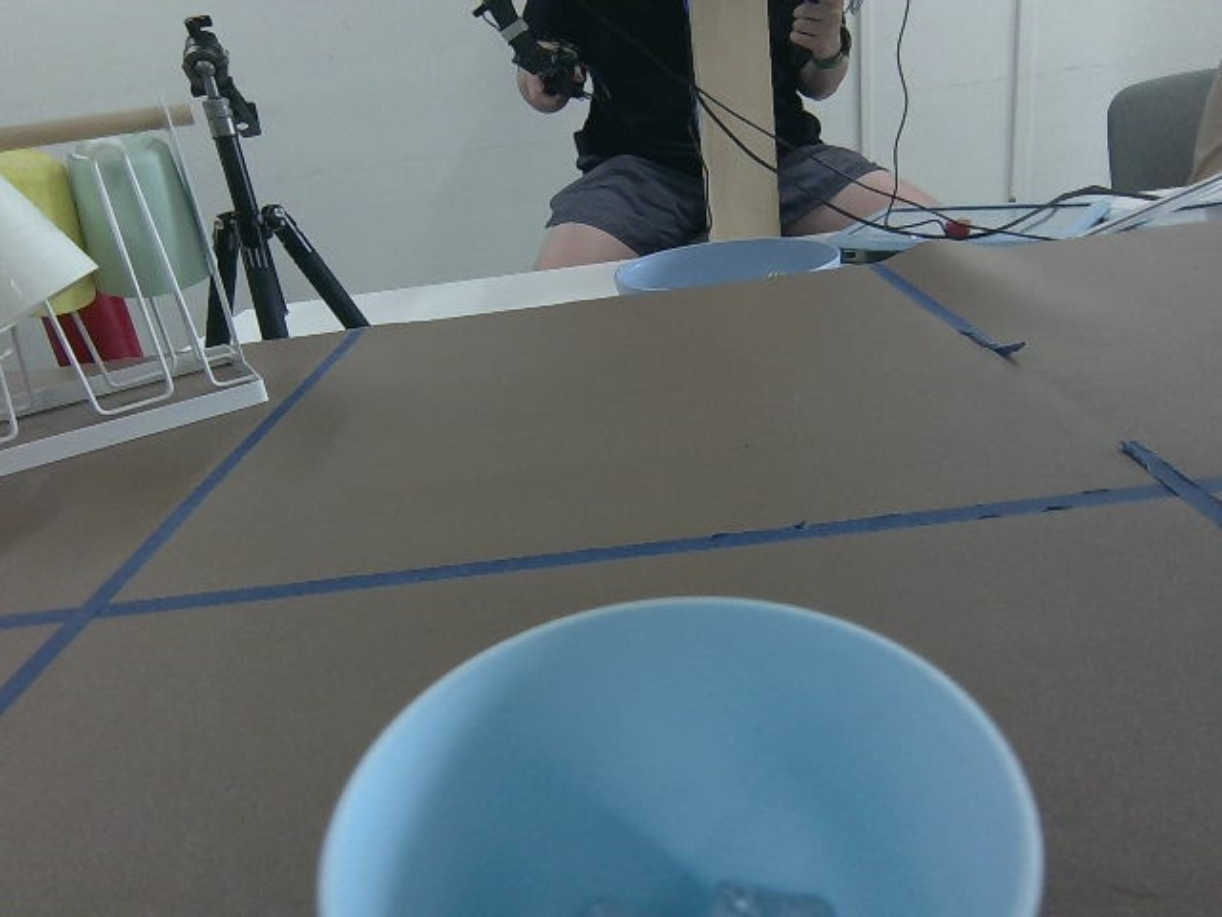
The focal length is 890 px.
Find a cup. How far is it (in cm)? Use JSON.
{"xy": [671, 765], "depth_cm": 17.5}
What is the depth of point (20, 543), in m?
0.399
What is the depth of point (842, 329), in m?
0.533
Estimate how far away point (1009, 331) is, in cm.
49.0
